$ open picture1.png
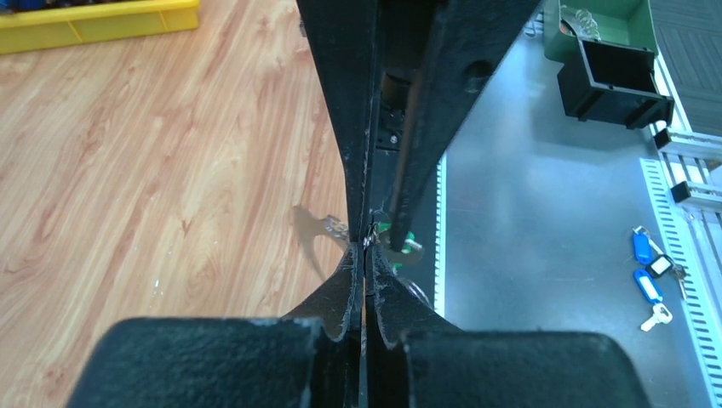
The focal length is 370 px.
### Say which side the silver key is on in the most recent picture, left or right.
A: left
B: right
B

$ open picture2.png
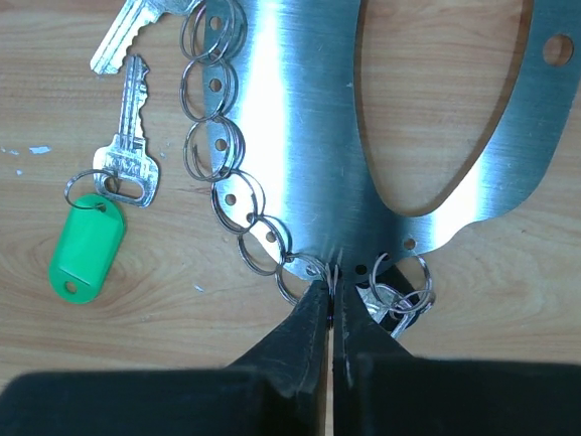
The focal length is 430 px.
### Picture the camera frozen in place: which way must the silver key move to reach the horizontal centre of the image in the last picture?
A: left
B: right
B

